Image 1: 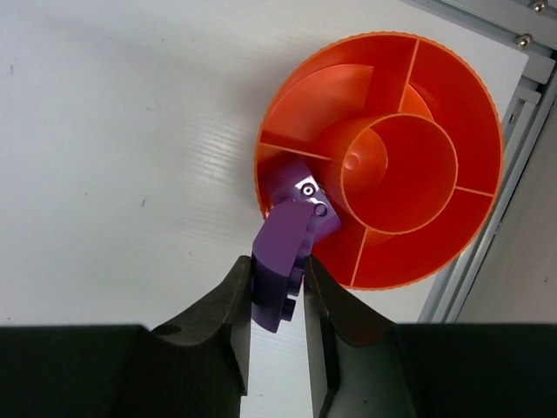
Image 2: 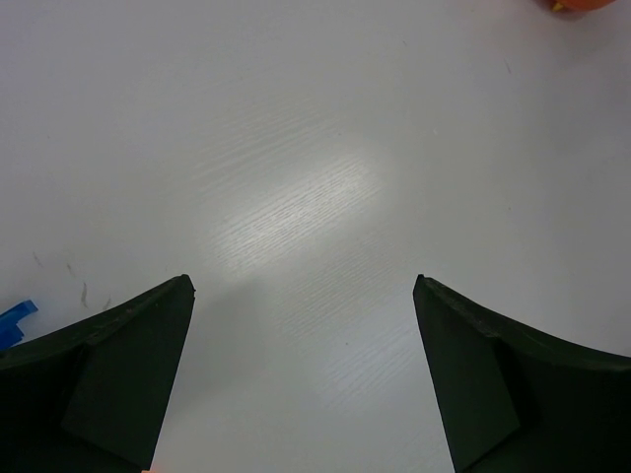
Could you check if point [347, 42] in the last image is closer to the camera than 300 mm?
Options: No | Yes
No
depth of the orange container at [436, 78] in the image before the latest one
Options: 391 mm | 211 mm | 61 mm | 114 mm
211 mm
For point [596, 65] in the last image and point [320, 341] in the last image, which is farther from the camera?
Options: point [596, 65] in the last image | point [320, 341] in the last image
point [596, 65] in the last image
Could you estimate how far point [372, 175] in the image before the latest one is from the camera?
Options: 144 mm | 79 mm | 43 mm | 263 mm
263 mm
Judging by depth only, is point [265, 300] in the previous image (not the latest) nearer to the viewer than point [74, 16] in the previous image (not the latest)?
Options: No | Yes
Yes
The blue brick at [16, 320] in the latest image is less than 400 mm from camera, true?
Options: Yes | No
Yes
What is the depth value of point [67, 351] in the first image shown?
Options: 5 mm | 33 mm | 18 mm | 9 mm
33 mm
